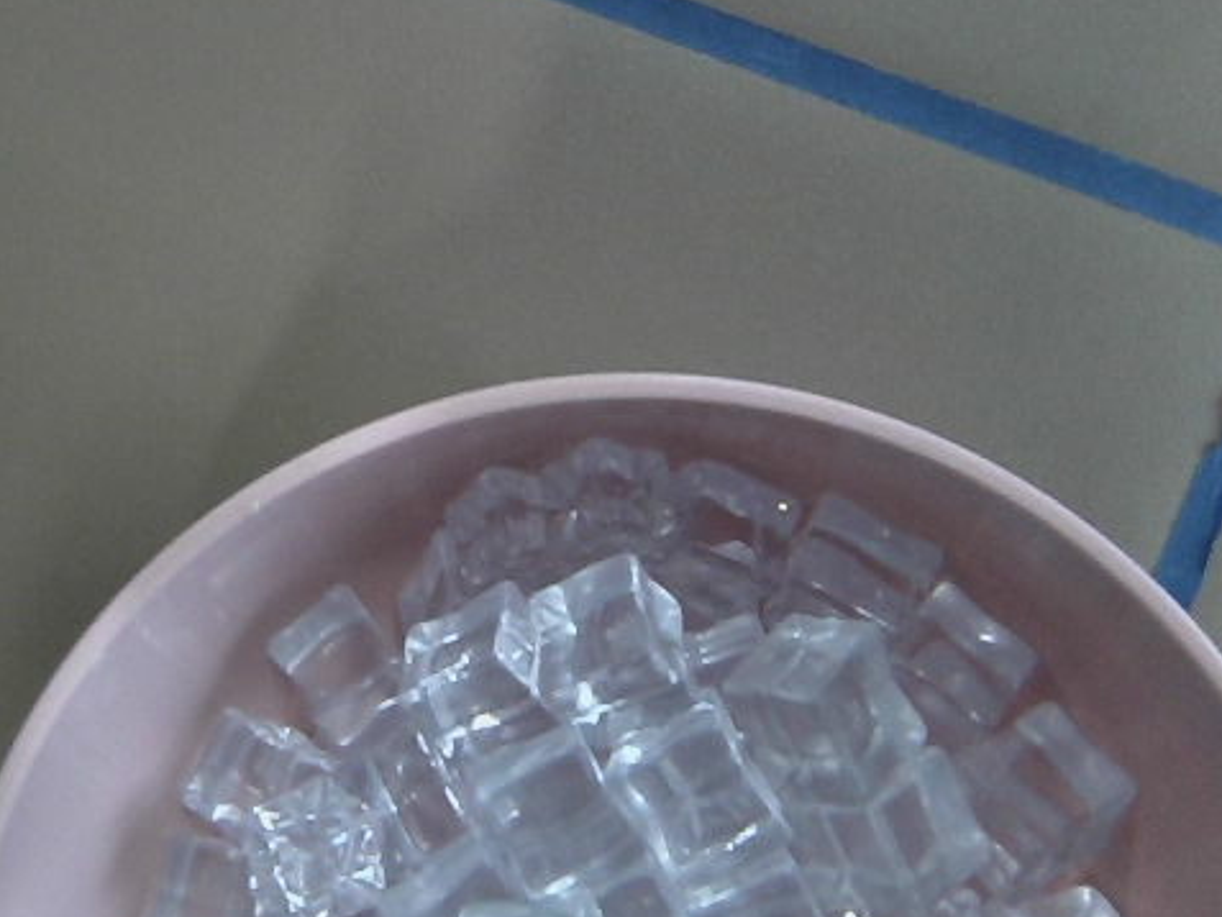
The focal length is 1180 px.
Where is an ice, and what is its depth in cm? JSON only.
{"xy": [336, 659], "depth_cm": 23.0}
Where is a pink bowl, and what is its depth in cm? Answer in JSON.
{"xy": [80, 810], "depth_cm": 19.7}
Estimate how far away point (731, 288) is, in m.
0.261
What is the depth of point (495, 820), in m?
0.210
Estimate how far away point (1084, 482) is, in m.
0.257
